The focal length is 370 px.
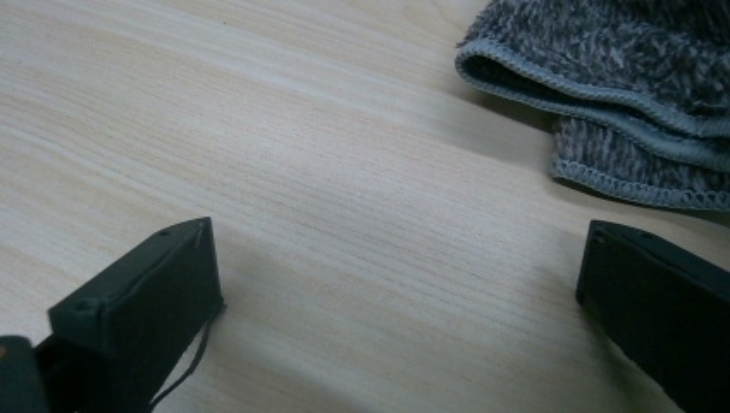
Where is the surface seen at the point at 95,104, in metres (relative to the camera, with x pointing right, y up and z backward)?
(-0.092, 0.036, -0.127)

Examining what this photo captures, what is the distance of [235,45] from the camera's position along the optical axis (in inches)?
5.54

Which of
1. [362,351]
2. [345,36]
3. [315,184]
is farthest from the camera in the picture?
[345,36]

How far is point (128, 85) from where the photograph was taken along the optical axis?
0.13 metres

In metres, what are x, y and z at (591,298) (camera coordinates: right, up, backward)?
(0.055, -0.022, -0.089)

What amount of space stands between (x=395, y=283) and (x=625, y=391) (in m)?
0.06

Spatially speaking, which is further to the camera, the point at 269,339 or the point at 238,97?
the point at 238,97

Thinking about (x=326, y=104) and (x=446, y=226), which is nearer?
(x=446, y=226)

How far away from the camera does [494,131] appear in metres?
0.12

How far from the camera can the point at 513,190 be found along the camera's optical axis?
0.371 feet

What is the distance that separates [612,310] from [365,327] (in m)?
0.06

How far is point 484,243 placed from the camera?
10.5 centimetres

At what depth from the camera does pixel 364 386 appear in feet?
0.29

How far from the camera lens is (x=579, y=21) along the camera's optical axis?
11.4cm

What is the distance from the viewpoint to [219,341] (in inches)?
3.66

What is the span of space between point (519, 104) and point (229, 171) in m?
0.10

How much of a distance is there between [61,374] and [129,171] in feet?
0.25

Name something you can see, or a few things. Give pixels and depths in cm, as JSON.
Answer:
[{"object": "folded grey knitted cloth", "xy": [620, 85], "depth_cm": 10.4}]
